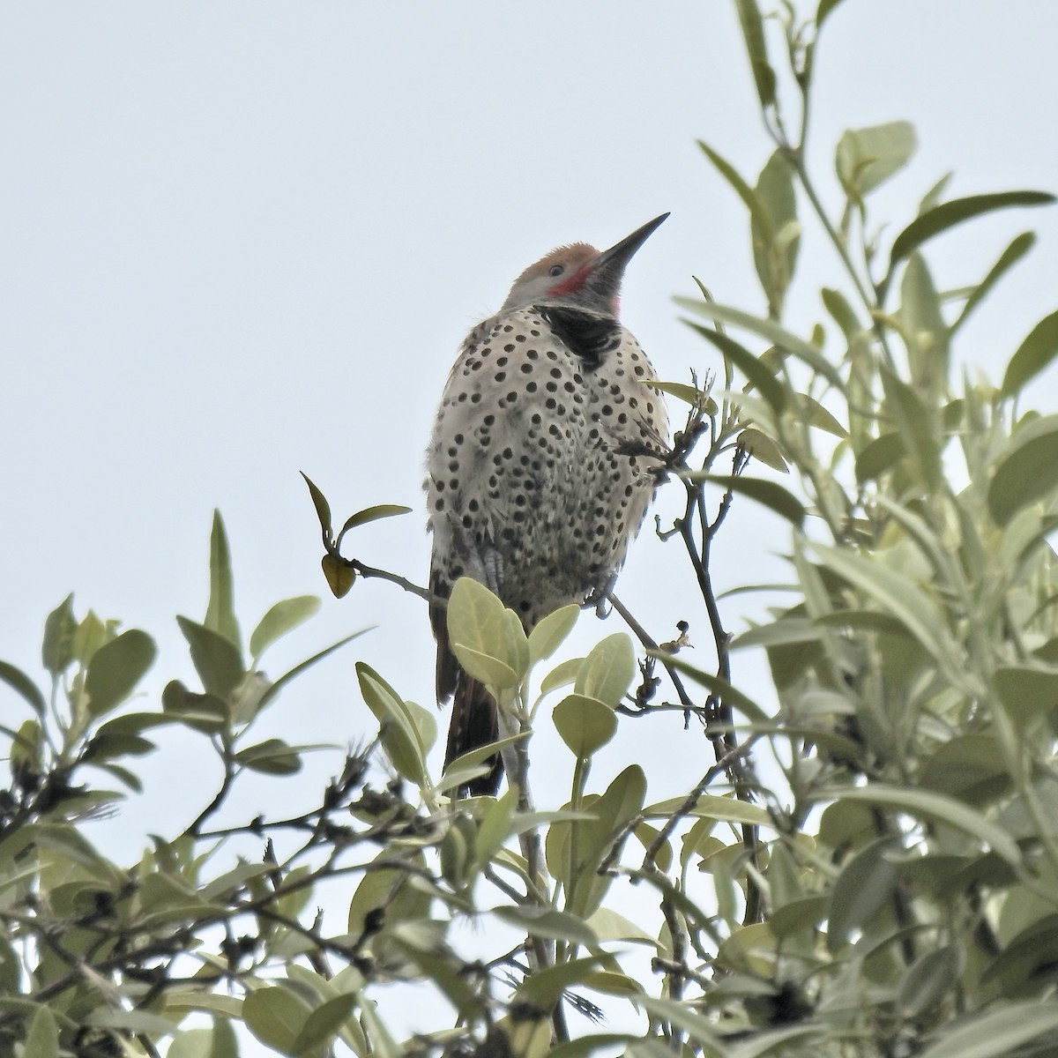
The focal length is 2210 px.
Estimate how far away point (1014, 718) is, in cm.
46.8
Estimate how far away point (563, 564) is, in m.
1.024
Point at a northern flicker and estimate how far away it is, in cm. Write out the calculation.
Position in the image: (540, 459)
Edges: (472, 789), (591, 248)
Size in pixels = sqrt((591 - 472)**2 + (789 - 248)**2) = 554 px
Actual size ~ 25.5 cm
Distance = focal length * actual size / size in pixels = 2210 * 25.5 / 554 = 101.7 cm
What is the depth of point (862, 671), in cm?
48.5
